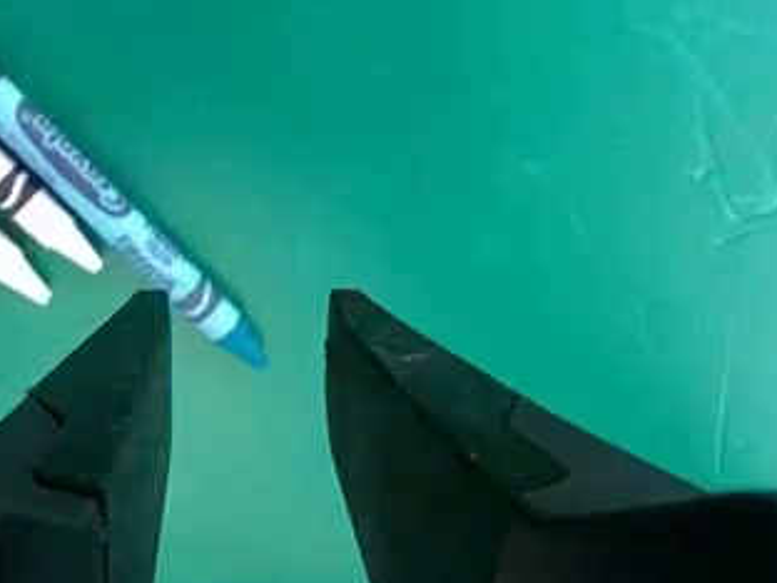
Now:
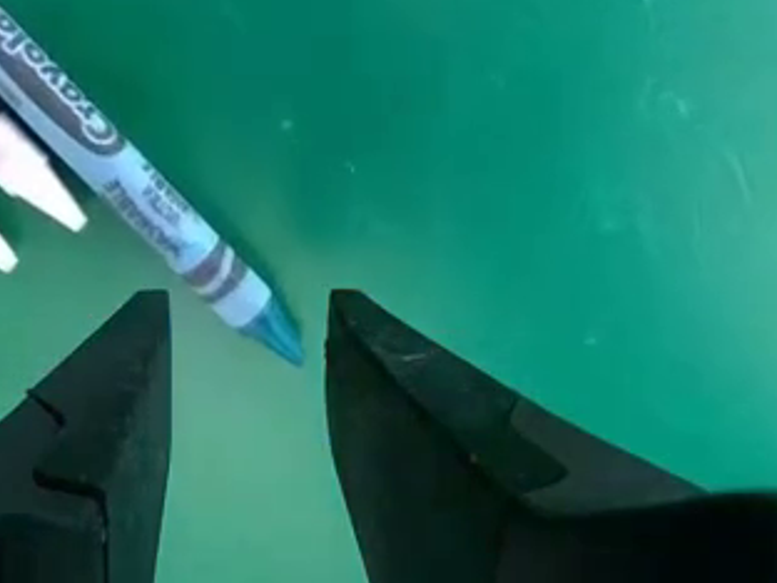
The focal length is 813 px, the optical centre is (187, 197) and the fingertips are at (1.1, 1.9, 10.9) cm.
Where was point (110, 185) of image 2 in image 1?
[121, 238]
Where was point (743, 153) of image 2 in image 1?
[576, 203]
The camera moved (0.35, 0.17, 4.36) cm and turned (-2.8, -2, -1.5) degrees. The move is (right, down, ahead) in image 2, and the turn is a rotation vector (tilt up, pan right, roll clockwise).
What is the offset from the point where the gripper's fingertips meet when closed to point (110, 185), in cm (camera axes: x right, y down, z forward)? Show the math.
In image 1: (121, 238)
Lens distortion: small
With the camera's turn undone = (121, 238) rotated by (2.8, 2, 1.5) degrees = (149, 197)
Parallax in x = 149 - 110 = 39 px
Pixels from centre = 149 - 187 = -38 px
Depth = (focal length * move right - pixels from centre * move ahead) / parallax = (813 * 0.35 - (-38) * 4.36) / 39 = (284.55 - (-165.68)) / 39 = 450.23 / 39 = 11.5 cm
Right of the camera = (x - centre x) * depth / focal length = (110 - 187) * 11.5 / 813 = -1.1 cm
Down from the camera = (y - centre y) * depth / focal length = (185 - 197) * 11.5 / 813 = -0.2 cm
From the fingertips = (right, down, depth) - fingertips = (-1.1, -0.2, 11.5) - (1.1, 1.9, 10.9) = (-2.2, -2.1, 0.6) cm
Between the fingers? maybe
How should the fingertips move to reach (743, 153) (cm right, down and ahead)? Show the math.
In image 1: (576, 203)
Lens distortion: small
With the camera's turn undone = (576, 203) rotated by (2.8, 2, 1.5) degrees = (612, 174)
Parallax in x = 612 - 743 = -131 px
Pixels from centre = 612 - 187 = 425 px
Depth = (focal length * move right - pixels from centre * move ahead) / parallax = (813 * 0.35 - 425 * 4.36) / (-131) = (284.55 - 1853) / (-131) = -1568.45 / (-131) = 12.0 cm
Right of the camera: about 8.4 cm
Down from the camera: about -0.7 cm
From the fingertips = (right, down, depth) - fingertips = (8.4, -0.7, 12.0) - (1.1, 1.9, 10.9) = (7.3, -2.6, 1.1) cm
Between the fingers? no
